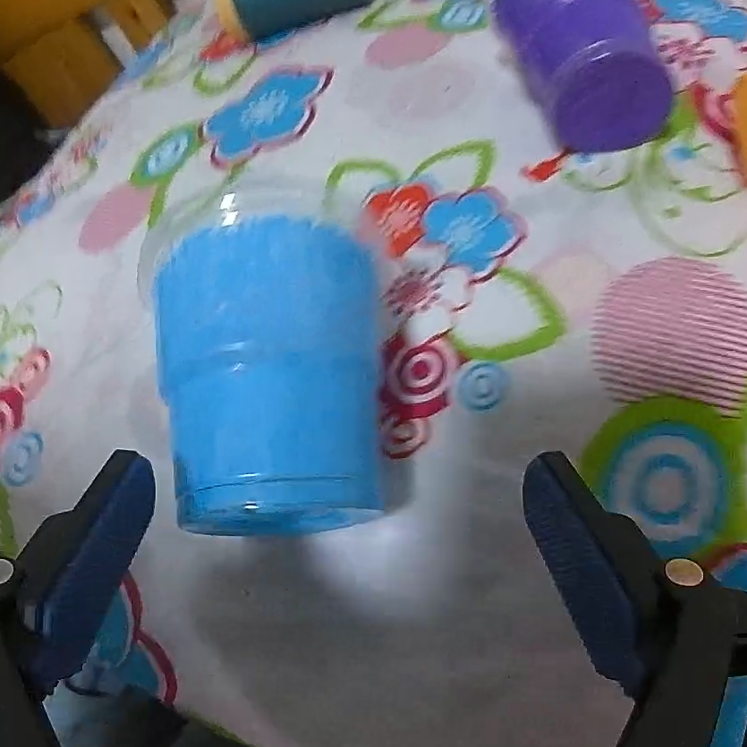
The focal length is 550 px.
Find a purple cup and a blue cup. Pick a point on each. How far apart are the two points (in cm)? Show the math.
Purple cup: at (567, 12), depth ≈ 17.1 cm
Blue cup: at (264, 291), depth ≈ 13.1 cm
Difference across the image ≈ 14.9 cm
Depth difference = 17.1 - 13.1 = 4.0 cm
Distance = sqrt(difference across the image^2 + depth difference^2) = sqrt(14.9^2 + 4.0^2) = 15.4 cm
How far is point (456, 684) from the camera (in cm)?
11.5
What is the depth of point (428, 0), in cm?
33.2
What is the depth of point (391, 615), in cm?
13.3
